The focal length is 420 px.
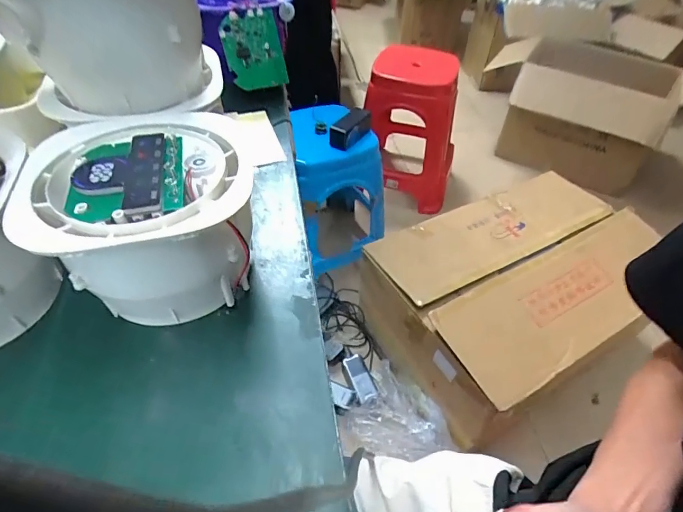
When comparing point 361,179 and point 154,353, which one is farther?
point 361,179

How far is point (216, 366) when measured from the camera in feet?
0.945

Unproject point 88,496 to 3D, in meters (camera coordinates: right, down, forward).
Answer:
(-0.144, 0.137, 0.247)

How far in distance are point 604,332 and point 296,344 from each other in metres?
0.804

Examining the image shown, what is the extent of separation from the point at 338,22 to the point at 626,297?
130.7 centimetres

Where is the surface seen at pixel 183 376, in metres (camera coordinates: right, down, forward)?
(-0.103, 0.079, 0.282)

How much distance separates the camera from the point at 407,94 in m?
1.354

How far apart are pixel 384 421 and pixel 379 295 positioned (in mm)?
297

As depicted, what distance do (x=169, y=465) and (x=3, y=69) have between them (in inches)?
17.04

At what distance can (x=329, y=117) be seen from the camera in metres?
1.102

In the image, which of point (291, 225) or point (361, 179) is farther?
point (361, 179)

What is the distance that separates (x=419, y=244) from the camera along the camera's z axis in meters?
1.014

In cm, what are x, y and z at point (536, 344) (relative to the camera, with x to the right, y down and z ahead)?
(39.2, 17.6, 82.3)

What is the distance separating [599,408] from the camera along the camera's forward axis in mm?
1038

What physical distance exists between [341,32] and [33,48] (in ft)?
4.944

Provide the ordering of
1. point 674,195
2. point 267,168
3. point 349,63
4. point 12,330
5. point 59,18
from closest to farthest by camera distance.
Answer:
point 59,18
point 12,330
point 267,168
point 674,195
point 349,63

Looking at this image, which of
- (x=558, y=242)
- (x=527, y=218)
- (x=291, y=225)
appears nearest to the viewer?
(x=291, y=225)

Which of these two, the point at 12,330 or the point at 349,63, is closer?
the point at 12,330

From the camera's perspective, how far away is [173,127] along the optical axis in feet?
1.034

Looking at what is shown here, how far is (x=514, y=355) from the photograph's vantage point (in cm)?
80.5

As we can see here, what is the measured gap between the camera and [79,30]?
0.275 meters

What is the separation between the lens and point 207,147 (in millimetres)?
300

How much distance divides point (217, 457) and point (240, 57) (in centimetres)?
43.3
